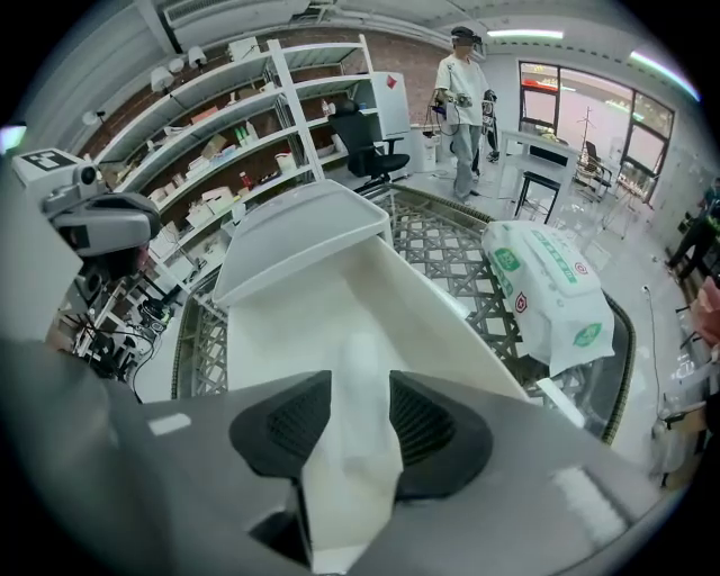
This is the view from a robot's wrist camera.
further back: the surface at (x=322, y=142) or the surface at (x=466, y=186) = The surface at (x=322, y=142).
further back: the surface at (x=221, y=377) or the surface at (x=484, y=164) = The surface at (x=484, y=164).
further back: the surface at (x=387, y=145) or the surface at (x=493, y=228) = The surface at (x=387, y=145).
the surface at (x=250, y=187) camera distance = 148 centimeters.
the surface at (x=493, y=228) / the surface at (x=322, y=142) distance = 254 centimeters.
